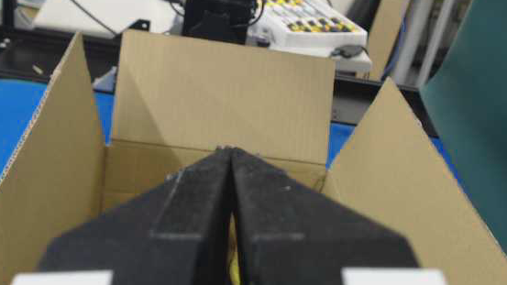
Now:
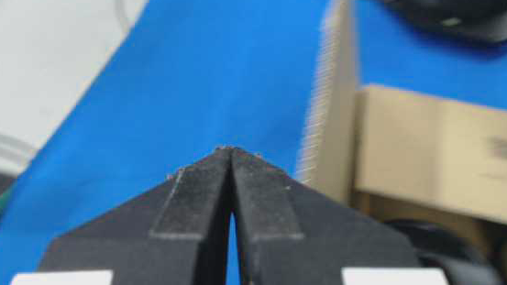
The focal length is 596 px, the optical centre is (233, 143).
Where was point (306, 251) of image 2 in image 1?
on the gripper
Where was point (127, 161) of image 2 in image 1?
out of view
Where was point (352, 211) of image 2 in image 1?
on the gripper
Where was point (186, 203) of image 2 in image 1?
on the gripper
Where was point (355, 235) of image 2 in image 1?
on the gripper
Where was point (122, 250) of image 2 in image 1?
on the gripper
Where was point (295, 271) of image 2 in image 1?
on the gripper
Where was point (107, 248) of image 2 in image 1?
on the gripper
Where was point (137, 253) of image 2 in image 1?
on the gripper
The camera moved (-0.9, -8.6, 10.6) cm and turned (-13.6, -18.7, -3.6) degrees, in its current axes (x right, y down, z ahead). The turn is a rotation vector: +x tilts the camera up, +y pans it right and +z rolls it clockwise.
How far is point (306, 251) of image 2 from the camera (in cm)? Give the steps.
In image 1: it moves with the camera, so can't triangulate
Estimated depth ≈ 9.1 cm
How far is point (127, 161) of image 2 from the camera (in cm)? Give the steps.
In image 1: out of view, so can't triangulate
Estimated depth ≈ 49.4 cm
